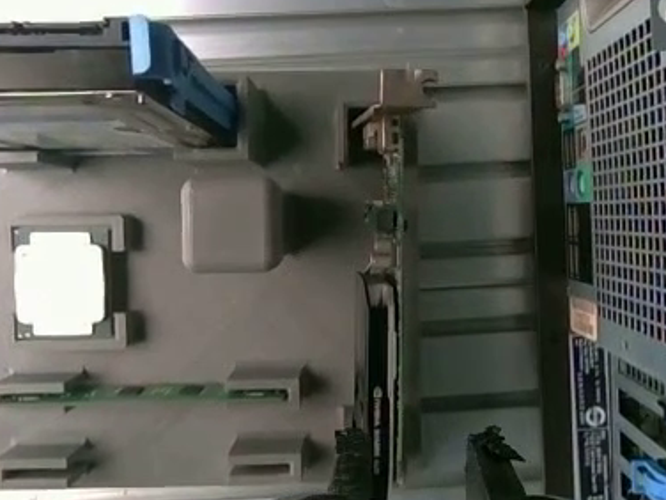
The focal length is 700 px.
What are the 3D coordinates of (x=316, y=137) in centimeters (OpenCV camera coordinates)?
(-0.8, -5.6, 35.1)

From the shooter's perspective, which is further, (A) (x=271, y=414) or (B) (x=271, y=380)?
(A) (x=271, y=414)

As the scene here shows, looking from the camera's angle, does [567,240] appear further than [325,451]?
No

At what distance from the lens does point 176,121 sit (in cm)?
24.9

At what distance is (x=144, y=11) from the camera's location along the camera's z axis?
1.179 ft

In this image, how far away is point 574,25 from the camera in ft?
0.998

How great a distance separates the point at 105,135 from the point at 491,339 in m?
0.208

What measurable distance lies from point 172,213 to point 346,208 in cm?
8.6

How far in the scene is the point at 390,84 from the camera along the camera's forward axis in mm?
228

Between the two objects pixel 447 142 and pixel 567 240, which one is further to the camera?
pixel 447 142

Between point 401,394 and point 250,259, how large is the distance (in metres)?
0.101

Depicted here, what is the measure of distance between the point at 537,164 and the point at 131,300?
0.694ft

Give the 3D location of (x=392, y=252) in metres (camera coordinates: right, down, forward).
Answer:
(0.024, 0.001, 0.278)

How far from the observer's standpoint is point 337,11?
1.159 feet

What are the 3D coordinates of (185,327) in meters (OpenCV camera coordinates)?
(-0.074, 0.039, 0.358)

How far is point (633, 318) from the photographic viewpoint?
10.04 inches

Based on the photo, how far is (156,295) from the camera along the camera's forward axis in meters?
0.357

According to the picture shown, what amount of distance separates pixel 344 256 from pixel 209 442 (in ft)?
0.381

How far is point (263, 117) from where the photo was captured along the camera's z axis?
0.345 m

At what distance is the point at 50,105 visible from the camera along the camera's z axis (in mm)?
211

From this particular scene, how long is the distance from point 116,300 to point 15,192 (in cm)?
7.4
